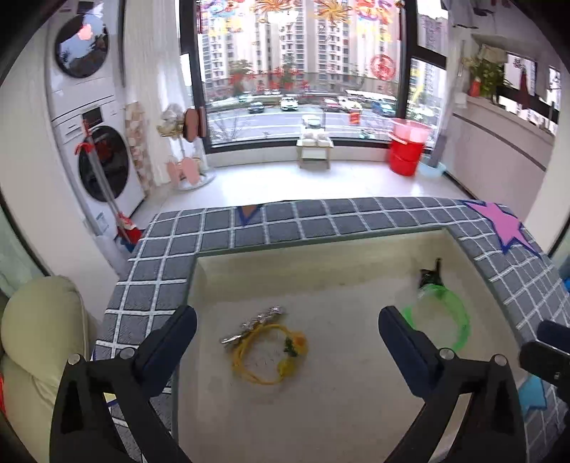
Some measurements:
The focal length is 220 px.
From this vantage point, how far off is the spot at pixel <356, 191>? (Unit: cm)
It's roughly 141.7 cm from the lens.
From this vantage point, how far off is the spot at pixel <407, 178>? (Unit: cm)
It's roughly 157.8 cm from the lens.
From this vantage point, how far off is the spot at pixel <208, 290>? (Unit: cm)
It's roughly 20.4 cm from the lens.
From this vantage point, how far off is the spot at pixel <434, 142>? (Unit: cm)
It's roughly 155.6 cm from the lens.
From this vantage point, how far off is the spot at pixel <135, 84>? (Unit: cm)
It's roughly 102.9 cm from the lens.
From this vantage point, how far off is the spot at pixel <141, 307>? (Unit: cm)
It's roughly 18.7 cm from the lens.
